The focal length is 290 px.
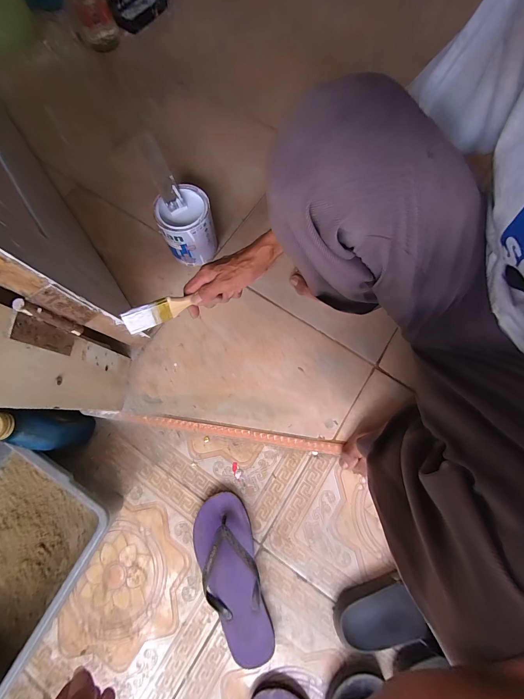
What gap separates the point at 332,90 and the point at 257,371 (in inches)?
17.41

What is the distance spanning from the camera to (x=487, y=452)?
0.744 feet

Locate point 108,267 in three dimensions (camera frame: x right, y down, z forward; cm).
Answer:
(-33.6, -18.1, 61.9)

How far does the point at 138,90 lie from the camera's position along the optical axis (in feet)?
2.456

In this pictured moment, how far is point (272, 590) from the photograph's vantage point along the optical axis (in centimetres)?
56.4

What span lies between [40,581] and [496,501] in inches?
29.31

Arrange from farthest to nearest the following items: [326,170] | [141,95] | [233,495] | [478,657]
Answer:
1. [141,95]
2. [233,495]
3. [326,170]
4. [478,657]

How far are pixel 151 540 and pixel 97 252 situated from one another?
599 millimetres

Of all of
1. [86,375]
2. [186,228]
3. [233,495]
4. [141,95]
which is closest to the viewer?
[86,375]

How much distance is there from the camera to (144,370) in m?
0.579

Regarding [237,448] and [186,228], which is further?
[237,448]

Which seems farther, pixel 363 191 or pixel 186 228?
pixel 186 228

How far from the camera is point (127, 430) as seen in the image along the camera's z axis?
2.042 feet

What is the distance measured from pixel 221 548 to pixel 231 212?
696 mm

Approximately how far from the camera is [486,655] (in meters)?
0.141

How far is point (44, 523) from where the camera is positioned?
56.7 centimetres

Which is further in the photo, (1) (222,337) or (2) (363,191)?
(1) (222,337)

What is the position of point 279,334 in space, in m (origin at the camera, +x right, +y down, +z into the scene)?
(0.033, -0.033, 0.593)

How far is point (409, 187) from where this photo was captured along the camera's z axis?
20.4 centimetres

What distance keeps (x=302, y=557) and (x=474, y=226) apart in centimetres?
59.8

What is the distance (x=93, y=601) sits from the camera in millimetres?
558

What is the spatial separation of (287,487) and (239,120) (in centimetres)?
87.1

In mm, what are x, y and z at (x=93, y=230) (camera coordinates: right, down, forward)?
(-392, -277, 651)
